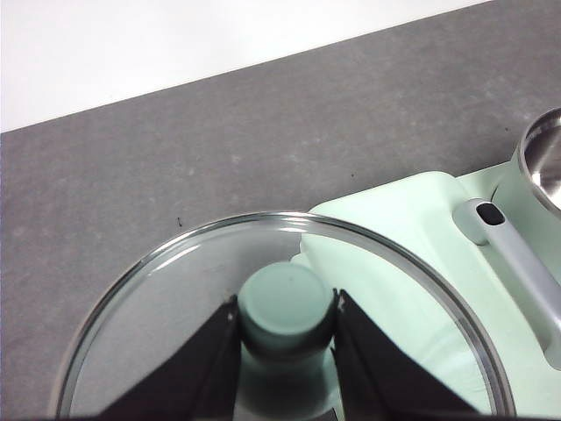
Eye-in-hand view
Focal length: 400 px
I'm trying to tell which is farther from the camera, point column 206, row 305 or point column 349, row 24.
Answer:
point column 349, row 24
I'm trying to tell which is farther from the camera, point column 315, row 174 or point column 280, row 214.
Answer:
point column 315, row 174
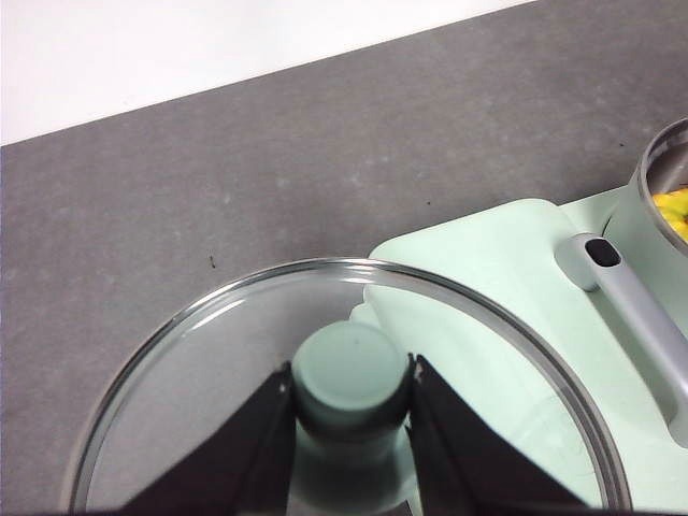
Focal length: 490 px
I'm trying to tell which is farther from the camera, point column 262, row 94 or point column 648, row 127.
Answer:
point column 262, row 94
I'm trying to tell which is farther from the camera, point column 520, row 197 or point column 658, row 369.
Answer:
point column 520, row 197
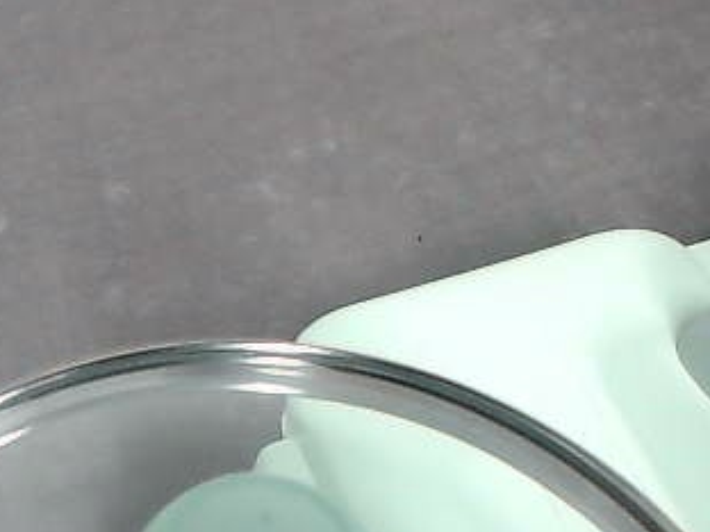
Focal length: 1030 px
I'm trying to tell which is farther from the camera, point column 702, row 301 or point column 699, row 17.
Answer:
point column 699, row 17
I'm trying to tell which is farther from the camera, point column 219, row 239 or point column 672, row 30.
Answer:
point column 672, row 30
